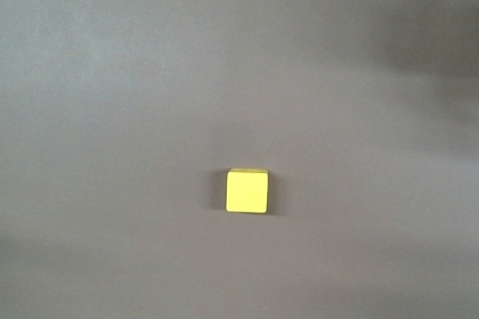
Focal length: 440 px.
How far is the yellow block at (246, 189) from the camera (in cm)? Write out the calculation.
True size ~ 5.3 cm
Endpoints: (246, 169), (246, 212)
Size in the image = 212 - 169 = 43 px
Distance from the camera = focal length * true size / size in the image = 440 * 5.3 / 43 = 54.2 cm
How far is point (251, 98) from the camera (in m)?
0.58
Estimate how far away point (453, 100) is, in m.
0.57
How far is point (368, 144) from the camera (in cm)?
58.5
